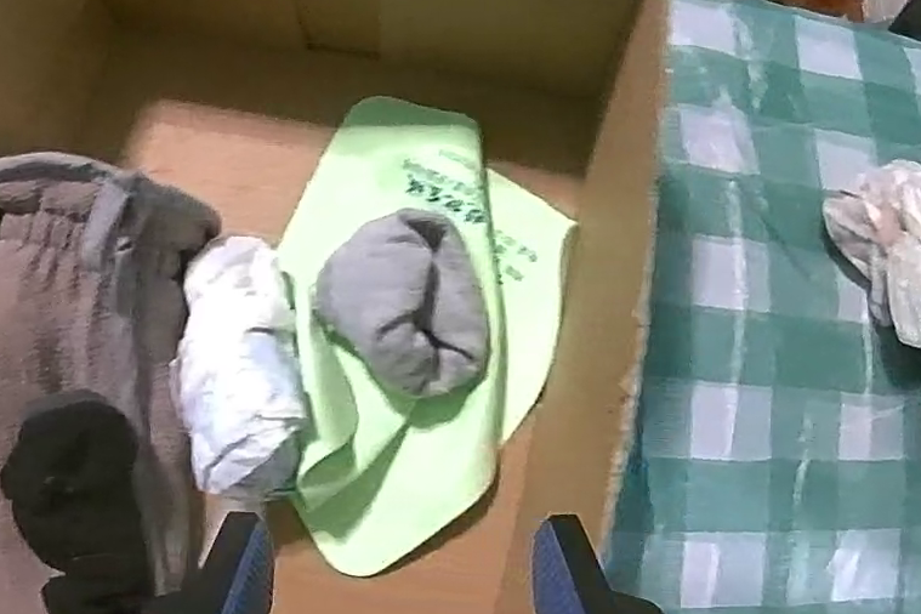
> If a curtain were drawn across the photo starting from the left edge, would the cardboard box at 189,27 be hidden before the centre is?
yes
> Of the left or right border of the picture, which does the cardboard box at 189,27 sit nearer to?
left
